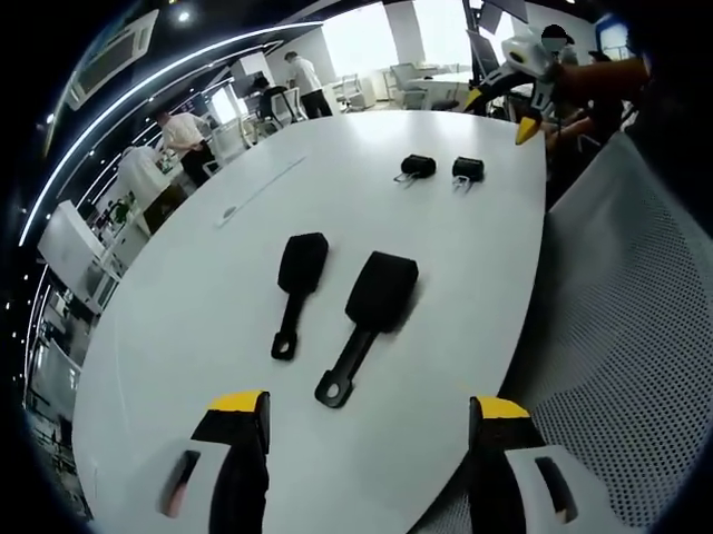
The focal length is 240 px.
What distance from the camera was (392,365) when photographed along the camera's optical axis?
20.4 cm

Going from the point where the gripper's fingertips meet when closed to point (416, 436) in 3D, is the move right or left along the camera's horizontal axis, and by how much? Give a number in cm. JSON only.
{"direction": "right", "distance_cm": 3.7}

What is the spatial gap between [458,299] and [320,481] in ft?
0.721

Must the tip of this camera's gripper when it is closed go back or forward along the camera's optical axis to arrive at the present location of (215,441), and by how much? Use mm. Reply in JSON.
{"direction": "back", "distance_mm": 59}

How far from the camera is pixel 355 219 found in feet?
1.096

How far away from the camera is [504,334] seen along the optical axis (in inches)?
7.59

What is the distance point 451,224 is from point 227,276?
0.345 m

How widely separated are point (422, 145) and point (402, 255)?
0.333m

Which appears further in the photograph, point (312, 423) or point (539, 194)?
point (539, 194)

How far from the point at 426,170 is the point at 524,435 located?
388 mm

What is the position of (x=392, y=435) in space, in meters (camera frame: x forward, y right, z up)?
(0.167, 0.022, -0.127)

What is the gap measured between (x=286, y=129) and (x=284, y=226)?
0.836m

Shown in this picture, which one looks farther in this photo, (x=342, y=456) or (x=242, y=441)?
(x=342, y=456)

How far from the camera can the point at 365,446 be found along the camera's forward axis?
0.165 meters

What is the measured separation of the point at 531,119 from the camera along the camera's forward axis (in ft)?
0.690

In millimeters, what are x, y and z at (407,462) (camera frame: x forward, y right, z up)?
(150, 33, -146)

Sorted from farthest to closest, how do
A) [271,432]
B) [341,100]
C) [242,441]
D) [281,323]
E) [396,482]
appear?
1. [341,100]
2. [281,323]
3. [271,432]
4. [396,482]
5. [242,441]

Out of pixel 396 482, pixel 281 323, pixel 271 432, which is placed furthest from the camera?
pixel 281 323

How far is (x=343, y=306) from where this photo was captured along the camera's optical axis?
9.96 inches

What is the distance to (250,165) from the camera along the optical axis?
0.675 metres

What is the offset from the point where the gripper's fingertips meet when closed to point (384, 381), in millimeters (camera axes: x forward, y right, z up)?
(82, 13, -29)

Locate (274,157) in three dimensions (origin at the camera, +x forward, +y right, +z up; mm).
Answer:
(634, -294, 401)

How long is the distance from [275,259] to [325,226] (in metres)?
0.089

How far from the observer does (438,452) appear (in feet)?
0.490

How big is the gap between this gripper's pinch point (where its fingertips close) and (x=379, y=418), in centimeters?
8.5

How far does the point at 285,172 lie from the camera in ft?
1.698

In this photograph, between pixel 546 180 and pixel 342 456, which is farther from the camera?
pixel 546 180
